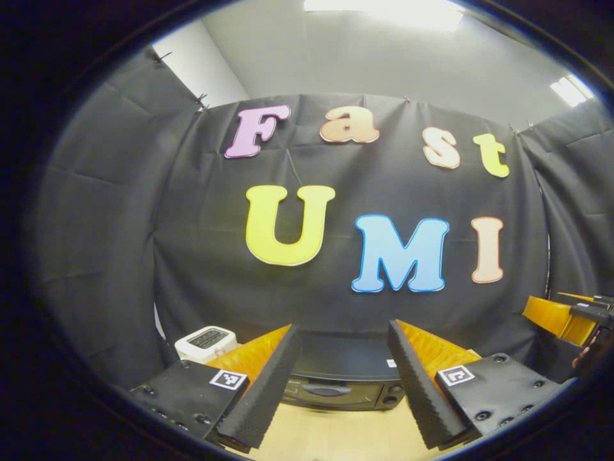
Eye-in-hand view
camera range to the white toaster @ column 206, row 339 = 512 millimeters.
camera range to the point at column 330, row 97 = 869 millimeters.
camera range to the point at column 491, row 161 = 668 millimeters.
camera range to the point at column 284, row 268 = 765 millimeters.
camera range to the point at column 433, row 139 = 745 millimeters.
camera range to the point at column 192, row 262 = 803 millimeters.
